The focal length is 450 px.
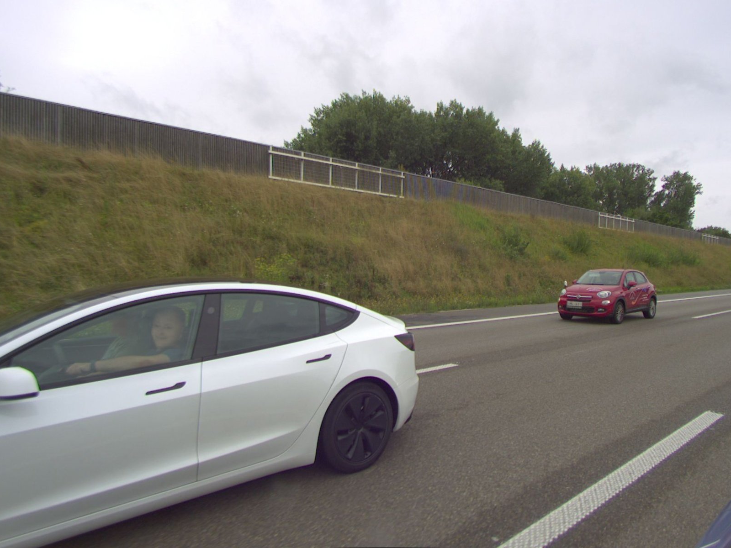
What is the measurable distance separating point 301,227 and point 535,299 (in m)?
12.1

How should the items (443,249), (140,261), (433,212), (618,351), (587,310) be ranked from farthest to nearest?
1. (433,212)
2. (443,249)
3. (140,261)
4. (587,310)
5. (618,351)

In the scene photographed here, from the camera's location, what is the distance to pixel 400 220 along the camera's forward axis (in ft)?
91.8

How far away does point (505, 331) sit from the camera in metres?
10.9

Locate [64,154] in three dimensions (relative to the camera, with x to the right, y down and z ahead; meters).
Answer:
(-12.41, -4.77, 19.34)

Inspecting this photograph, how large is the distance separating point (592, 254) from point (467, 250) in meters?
18.3

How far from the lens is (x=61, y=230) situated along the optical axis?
15.9 m

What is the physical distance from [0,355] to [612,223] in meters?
61.2

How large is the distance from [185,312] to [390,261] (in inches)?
797

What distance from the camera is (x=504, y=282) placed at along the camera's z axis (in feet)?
84.5

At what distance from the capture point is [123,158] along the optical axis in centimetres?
2045

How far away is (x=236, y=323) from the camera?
364cm

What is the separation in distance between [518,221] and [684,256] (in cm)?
2771

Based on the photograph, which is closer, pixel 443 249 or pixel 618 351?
pixel 618 351

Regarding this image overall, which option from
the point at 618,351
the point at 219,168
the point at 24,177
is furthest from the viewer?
the point at 219,168

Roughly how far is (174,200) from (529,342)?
16.4 meters

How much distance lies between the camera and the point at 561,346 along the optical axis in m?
8.82

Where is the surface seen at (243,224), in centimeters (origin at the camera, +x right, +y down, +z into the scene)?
(-553, -216, 2086)

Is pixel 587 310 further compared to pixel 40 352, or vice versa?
pixel 587 310

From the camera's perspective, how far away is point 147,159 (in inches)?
845

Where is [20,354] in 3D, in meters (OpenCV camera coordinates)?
(-2.47, 0.55, 3.39)

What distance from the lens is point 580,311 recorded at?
1326 cm
